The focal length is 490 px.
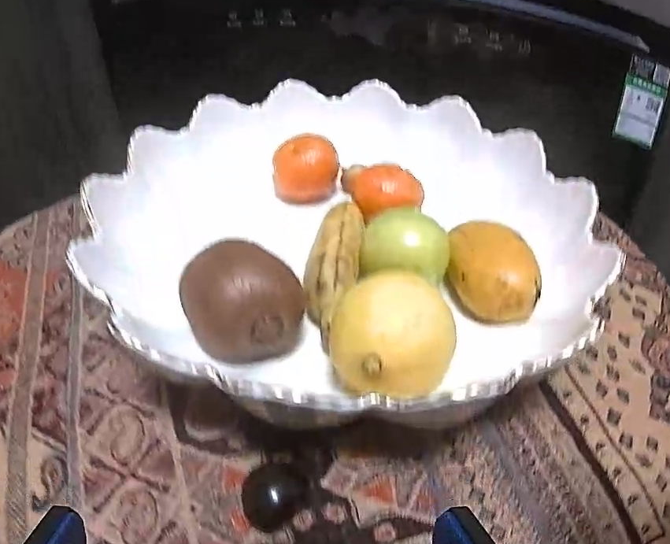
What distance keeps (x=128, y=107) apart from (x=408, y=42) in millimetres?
333

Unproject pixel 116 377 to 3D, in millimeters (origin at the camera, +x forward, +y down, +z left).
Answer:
(230, 53, 114)

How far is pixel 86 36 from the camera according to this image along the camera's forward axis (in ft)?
1.548

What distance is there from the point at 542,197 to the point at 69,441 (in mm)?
302

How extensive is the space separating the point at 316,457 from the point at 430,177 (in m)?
0.218

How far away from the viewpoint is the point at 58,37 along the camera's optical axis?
46.4cm

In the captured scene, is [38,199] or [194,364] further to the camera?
[38,199]

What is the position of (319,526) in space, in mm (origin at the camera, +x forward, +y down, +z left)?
(176, 102, 4)

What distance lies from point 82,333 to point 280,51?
34.0 centimetres

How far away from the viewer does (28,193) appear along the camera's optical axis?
0.476m

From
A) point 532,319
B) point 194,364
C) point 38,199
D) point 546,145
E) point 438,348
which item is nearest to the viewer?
point 194,364

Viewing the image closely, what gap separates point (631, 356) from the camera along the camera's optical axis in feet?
0.824

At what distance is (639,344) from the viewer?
0.258 meters

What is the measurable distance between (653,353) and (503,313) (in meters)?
0.117

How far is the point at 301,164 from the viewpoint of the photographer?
1.045 ft

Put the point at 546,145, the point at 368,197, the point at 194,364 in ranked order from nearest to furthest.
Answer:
the point at 194,364 < the point at 368,197 < the point at 546,145

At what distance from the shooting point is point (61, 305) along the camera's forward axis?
27.2 cm

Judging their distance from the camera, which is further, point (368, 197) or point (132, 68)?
point (132, 68)

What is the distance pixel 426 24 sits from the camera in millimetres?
399

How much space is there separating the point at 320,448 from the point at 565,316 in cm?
13.2

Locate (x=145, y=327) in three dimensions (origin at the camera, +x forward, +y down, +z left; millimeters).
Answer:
(195, 22, 81)

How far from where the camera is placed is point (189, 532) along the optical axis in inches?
6.65

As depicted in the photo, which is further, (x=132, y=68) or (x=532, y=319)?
(x=132, y=68)
